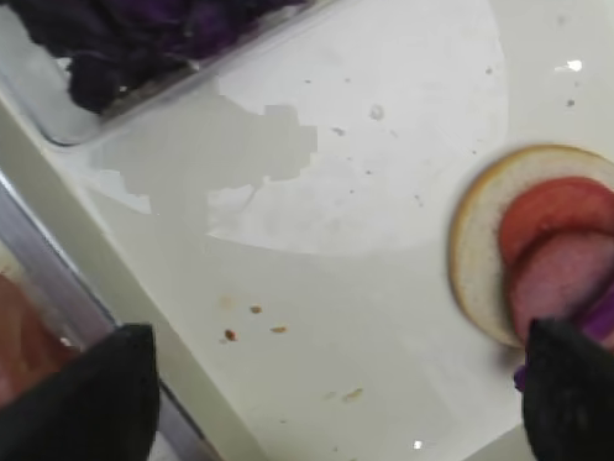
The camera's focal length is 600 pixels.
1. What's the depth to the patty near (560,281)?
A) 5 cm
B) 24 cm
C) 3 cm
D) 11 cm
B)
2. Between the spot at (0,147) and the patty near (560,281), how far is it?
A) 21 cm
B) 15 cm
A)
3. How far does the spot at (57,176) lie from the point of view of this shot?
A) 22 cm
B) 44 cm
A)
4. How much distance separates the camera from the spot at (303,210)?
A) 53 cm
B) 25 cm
B)
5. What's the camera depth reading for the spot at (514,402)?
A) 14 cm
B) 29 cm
B)
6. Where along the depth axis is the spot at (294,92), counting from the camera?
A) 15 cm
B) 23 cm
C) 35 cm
B)
